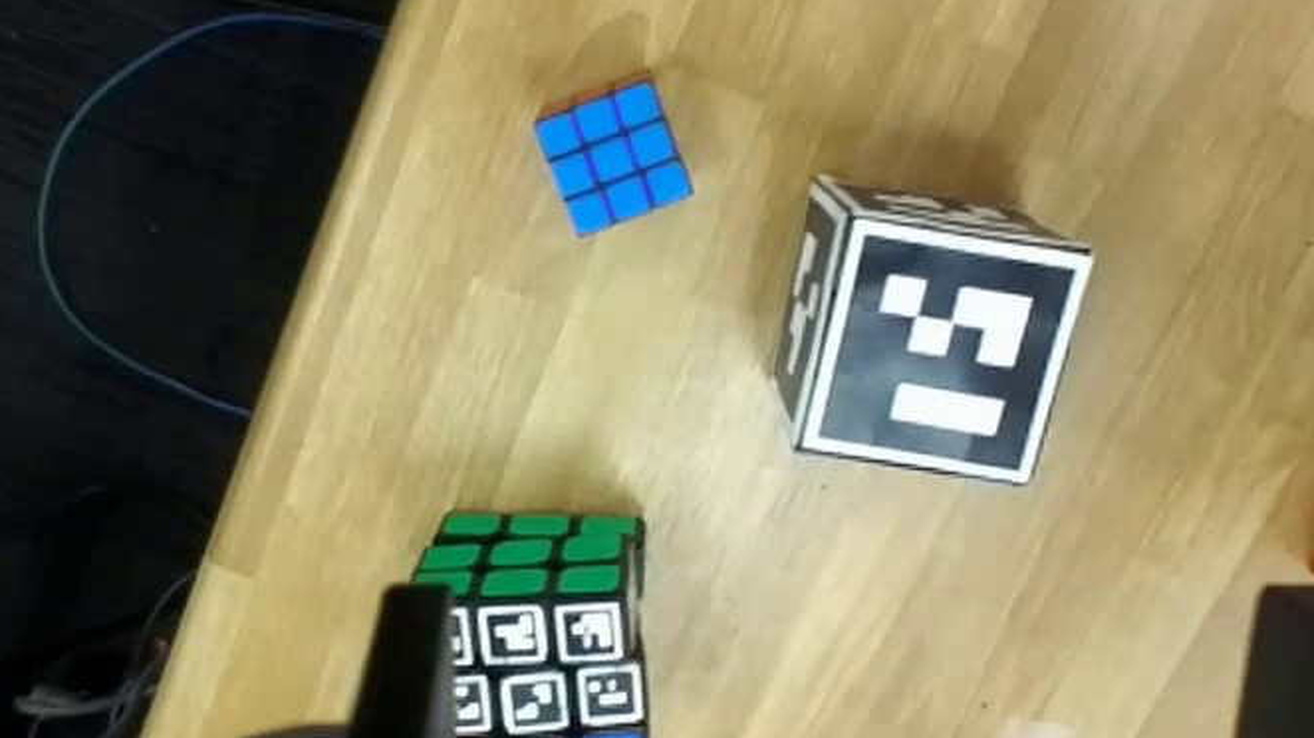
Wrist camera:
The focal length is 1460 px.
(1) Quick one: depth of the small puzzle cube at pixel [606, 133]?
Solution: 13.2 inches
(2) Can the hand, opened 3 inches, get around the small puzzle cube at pixel [606, 133]? Yes or no?
Solution: Yes
(3) How much distance separates the camera from the patterned puzzle cube at pixel [544, 570]?
Solution: 14.1 inches
